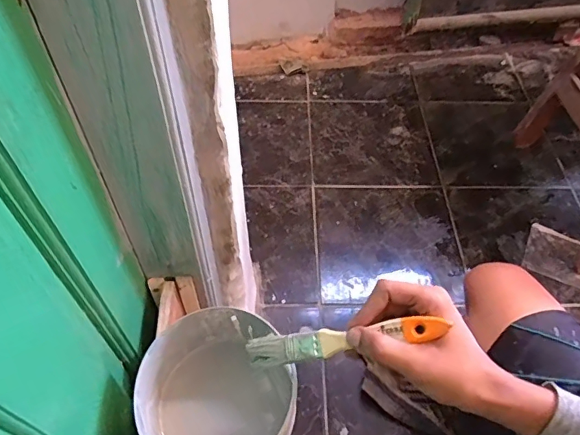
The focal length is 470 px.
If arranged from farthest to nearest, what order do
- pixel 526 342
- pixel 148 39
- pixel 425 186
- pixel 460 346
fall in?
pixel 425 186 → pixel 526 342 → pixel 460 346 → pixel 148 39

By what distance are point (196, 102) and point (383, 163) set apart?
0.785 m

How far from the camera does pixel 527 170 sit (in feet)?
3.674

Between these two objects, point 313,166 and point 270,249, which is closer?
point 270,249

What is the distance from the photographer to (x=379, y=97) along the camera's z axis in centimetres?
128.4

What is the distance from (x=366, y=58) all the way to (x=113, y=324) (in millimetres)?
1212

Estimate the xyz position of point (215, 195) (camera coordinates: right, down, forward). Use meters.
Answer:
(-0.082, -0.025, 0.520)

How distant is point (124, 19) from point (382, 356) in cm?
29.5

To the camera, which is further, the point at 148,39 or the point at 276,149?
the point at 276,149

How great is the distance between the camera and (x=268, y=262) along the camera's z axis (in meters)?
0.956

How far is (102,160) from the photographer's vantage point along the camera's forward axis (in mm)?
401

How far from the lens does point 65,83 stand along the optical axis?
336mm

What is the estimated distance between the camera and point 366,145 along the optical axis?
3.844ft

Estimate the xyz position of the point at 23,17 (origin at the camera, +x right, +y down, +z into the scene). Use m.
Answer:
(-0.162, -0.121, 0.286)

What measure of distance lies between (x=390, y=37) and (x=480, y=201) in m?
0.636

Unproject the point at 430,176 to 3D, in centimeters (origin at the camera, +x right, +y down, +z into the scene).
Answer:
(33.5, -9.7, 112.2)

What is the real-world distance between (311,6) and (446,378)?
1.289 metres

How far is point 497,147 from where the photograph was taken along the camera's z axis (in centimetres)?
116.6

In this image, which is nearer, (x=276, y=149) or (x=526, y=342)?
(x=526, y=342)

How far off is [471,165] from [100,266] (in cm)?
95.8

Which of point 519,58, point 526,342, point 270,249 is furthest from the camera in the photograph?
point 519,58

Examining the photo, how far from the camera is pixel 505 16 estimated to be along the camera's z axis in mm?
1379

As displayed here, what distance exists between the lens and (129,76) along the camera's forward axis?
33.7 cm
